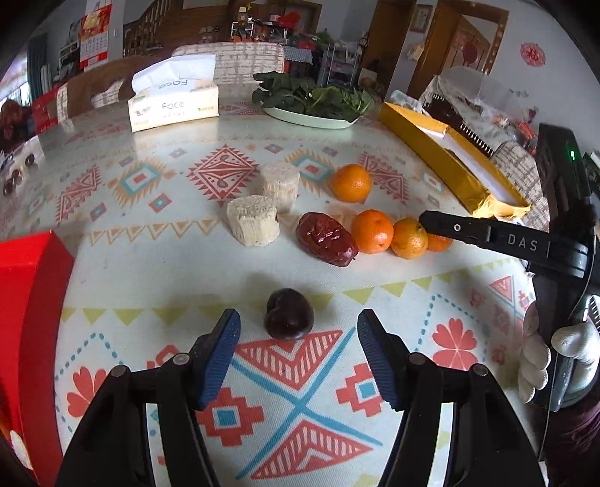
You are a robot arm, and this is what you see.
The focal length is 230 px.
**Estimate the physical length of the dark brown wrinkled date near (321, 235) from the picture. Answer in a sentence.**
End to end, the dark brown wrinkled date near (321, 235) spans about 43 mm.

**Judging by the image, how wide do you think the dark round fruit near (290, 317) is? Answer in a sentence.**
The dark round fruit near (290, 317) is roughly 24 mm across.

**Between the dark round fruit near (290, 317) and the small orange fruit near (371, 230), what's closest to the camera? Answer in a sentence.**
In the depth comparison of the dark round fruit near (290, 317) and the small orange fruit near (371, 230), the closer one is the dark round fruit.

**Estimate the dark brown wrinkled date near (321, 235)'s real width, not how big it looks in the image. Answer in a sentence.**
The width of the dark brown wrinkled date near (321, 235) is 28 mm.

